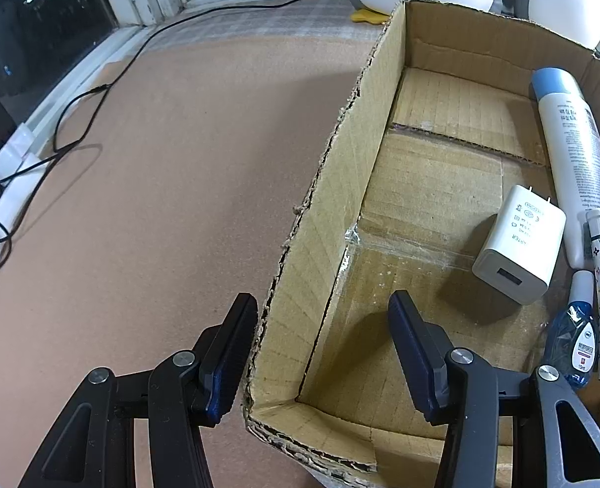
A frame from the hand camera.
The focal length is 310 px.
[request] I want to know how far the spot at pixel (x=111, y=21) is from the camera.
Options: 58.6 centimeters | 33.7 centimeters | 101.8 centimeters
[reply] 33.7 centimeters
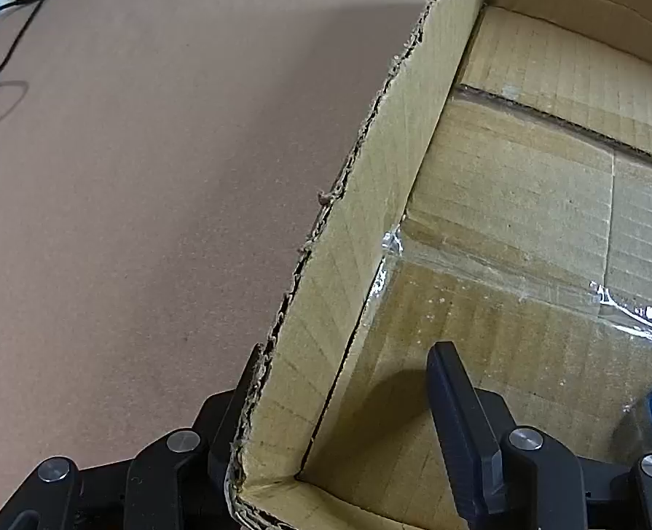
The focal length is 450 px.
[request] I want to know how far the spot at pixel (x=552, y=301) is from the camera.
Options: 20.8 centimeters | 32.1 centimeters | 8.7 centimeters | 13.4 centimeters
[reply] 13.4 centimeters
